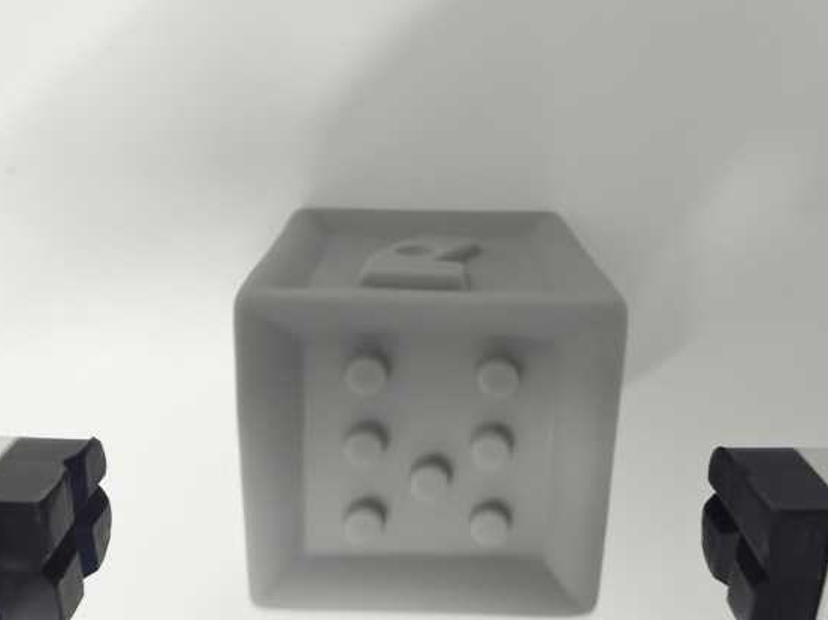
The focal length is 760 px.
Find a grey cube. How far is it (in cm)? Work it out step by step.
Pixel: (432, 354)
Edges: (239, 406), (617, 415)
Span in the image = √((617 - 239)² + (415 - 406)²) = 378 px
Actual span ≈ 5.4 cm
Depth = focal length · actual span / span in the image = 760 · 5.4 / 378 = 10.9 cm
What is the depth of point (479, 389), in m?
0.112
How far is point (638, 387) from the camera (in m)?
0.164
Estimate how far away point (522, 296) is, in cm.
10.8
